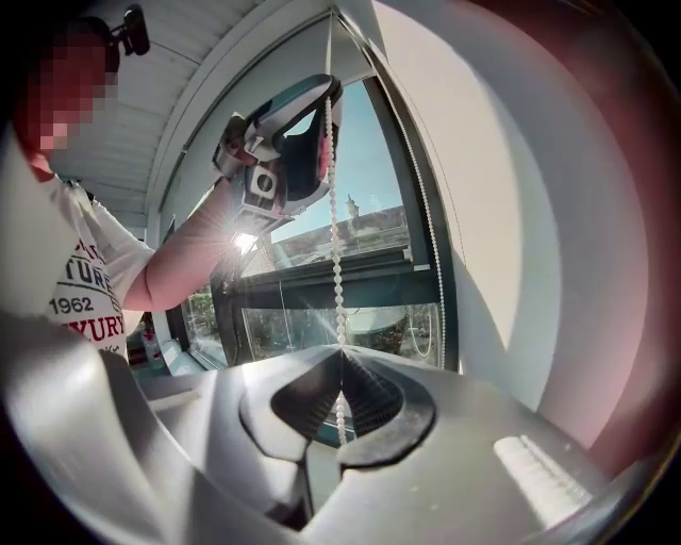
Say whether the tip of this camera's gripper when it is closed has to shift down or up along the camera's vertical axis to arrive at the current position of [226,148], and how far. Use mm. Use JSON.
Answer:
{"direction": "up", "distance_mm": 185}

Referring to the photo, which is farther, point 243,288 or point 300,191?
point 243,288

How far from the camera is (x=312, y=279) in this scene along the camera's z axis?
1.432 ft

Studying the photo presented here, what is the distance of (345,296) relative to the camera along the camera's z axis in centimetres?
40.1

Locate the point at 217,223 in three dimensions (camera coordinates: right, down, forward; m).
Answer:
(-0.171, -0.063, 0.178)

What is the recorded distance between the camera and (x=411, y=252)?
31.7 cm

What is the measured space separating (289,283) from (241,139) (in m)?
0.395

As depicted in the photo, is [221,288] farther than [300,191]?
Yes

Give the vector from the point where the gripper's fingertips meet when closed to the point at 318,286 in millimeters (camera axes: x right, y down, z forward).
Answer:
(-66, -6, 325)

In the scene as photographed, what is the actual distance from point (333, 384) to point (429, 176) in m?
0.354

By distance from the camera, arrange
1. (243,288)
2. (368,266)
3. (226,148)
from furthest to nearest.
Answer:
(243,288)
(368,266)
(226,148)

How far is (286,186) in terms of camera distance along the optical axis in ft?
0.536

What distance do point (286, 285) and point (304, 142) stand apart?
0.412m

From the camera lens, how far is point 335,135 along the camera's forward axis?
143 millimetres

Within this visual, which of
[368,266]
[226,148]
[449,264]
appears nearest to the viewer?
[226,148]

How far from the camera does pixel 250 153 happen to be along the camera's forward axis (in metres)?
0.139

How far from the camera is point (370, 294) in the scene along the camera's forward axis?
1.221ft

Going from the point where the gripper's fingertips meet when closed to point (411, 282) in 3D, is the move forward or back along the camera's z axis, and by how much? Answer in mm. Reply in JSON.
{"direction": "forward", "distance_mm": 223}

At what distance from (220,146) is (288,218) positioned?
11.5cm

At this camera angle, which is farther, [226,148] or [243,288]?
[243,288]

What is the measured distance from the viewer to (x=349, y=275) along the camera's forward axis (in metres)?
0.386

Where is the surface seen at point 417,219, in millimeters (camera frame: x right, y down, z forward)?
(146, -102, 303)

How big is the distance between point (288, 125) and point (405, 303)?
364 mm

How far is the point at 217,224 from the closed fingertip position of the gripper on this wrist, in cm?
21.3

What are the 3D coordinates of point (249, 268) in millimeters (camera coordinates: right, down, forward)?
(-379, -4, 580)

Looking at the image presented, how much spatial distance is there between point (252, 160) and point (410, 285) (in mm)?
345

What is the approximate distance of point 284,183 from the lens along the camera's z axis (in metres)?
0.162
